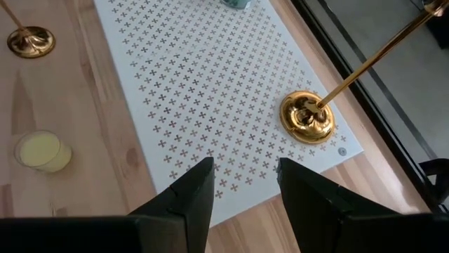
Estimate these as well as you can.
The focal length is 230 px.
Measured from the fingertips, the candle stick holder @ <307, 119> is 16.2 cm away.
To be in line with the yellow candle @ <44, 154>, the fingertips should slide 25.2 cm left.
The yellow candle @ <44, 154> lies ahead of the gripper tips, along the gripper axis, by 16.8 cm.
